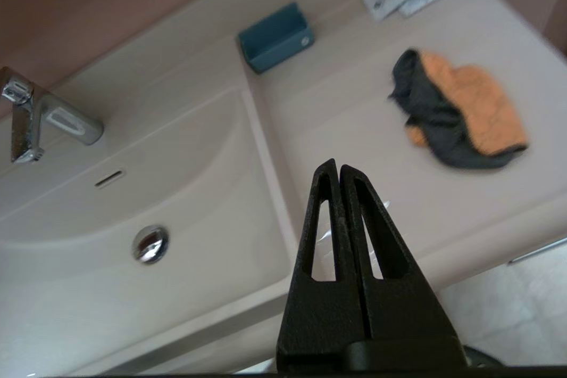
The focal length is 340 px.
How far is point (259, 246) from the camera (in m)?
0.502
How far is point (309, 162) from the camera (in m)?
0.491
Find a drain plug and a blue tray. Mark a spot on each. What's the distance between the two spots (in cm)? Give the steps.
Drain plug: at (151, 241), depth ≈ 59.9 cm
Blue tray: at (278, 36), depth ≈ 59.1 cm
Gap across the image ≈ 42.6 cm
Depth gap = 59.9 - 59.1 = 0.8 cm
Distance = √(gap across the image² + depth gap²) = √(42.6² + 0.8²) = 42.6 cm
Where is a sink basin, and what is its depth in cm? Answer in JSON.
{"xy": [75, 304], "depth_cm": 61.1}
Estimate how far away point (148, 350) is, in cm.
42.1
